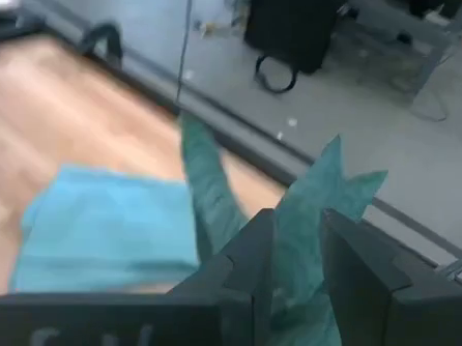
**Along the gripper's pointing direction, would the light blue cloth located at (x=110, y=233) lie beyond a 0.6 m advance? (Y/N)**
N

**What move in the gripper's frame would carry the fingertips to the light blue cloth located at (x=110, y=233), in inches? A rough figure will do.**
left: 7 in; down: 6 in; forward: 9 in

